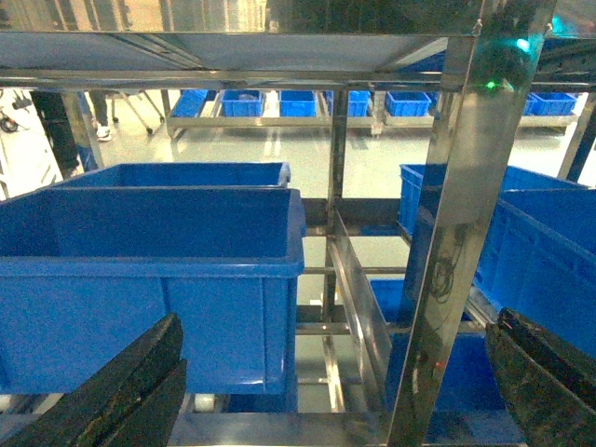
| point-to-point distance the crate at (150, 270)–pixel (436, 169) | 266 millimetres |
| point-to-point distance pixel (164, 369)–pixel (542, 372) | 85 millimetres |
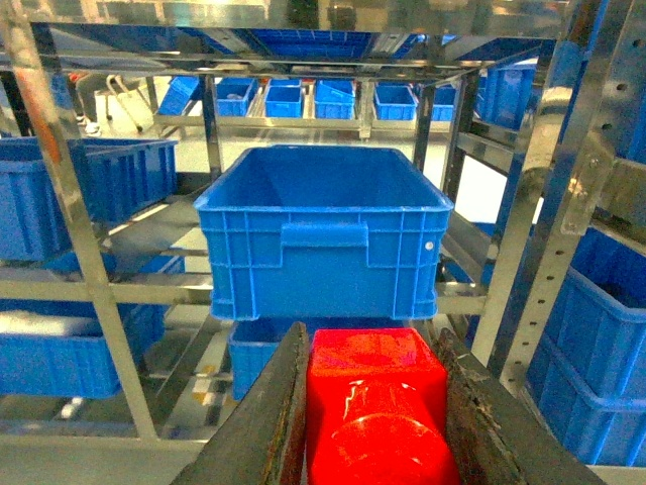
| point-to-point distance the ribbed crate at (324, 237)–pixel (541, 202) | 422 millimetres |
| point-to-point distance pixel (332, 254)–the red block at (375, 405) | 441 millimetres |
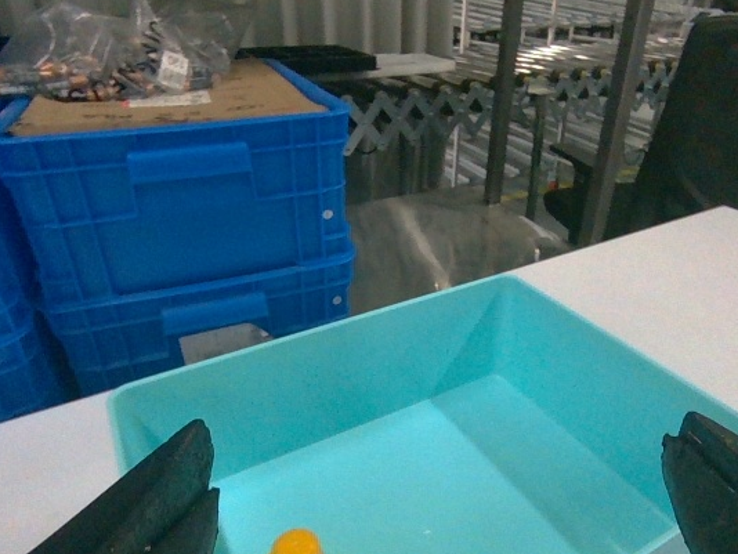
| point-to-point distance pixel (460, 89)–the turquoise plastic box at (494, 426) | 1442 millimetres |
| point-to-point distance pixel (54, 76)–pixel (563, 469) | 657 millimetres |
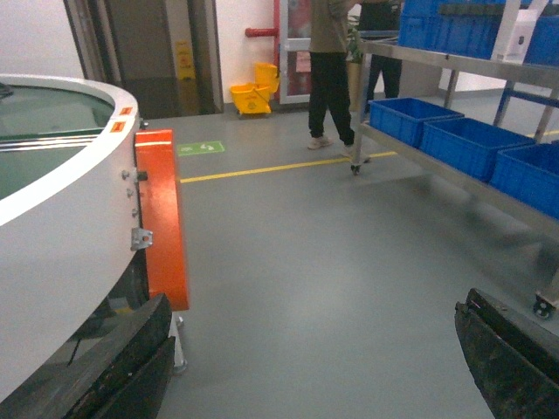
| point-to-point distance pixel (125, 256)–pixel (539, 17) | 1728 millimetres |
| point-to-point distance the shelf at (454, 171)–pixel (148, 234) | 1477 millimetres |
